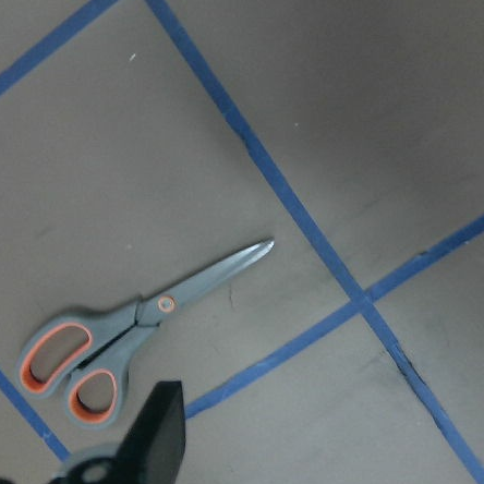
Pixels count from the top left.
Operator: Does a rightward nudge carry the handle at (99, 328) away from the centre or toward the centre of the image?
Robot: toward the centre
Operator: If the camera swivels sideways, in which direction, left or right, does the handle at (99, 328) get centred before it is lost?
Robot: left
